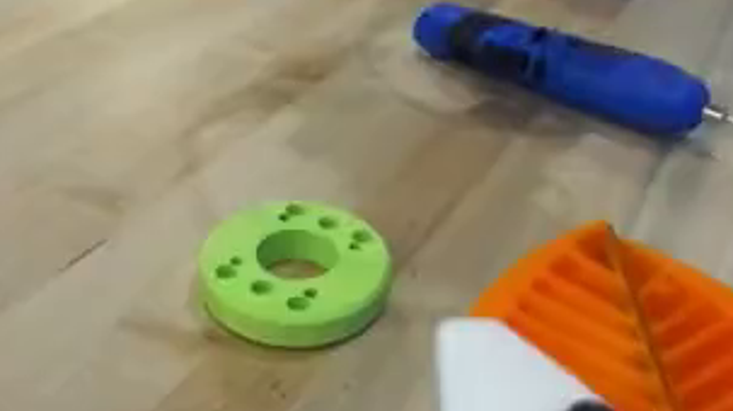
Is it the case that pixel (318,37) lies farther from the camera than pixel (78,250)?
Yep

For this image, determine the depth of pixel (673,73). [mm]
551 mm

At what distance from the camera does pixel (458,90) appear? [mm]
602 mm

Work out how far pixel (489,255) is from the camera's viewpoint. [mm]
458 mm

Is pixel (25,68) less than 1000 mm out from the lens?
Yep

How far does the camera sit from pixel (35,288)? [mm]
413 mm

